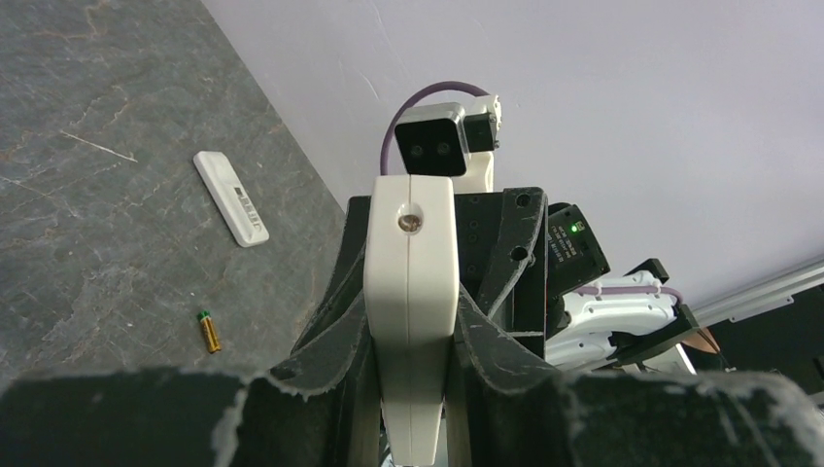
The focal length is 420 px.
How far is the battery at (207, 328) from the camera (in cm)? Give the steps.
True size ≈ 4.1 cm
Edge pixels: (202, 312), (215, 351)
Apparent size = √((215 - 202)² + (351 - 312)²) = 41 px
Depth = focal length · true size / apparent size = 420 · 4.1 / 41 = 42.0 cm
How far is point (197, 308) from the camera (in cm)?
42.4
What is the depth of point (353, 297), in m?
0.202
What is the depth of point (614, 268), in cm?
77.7
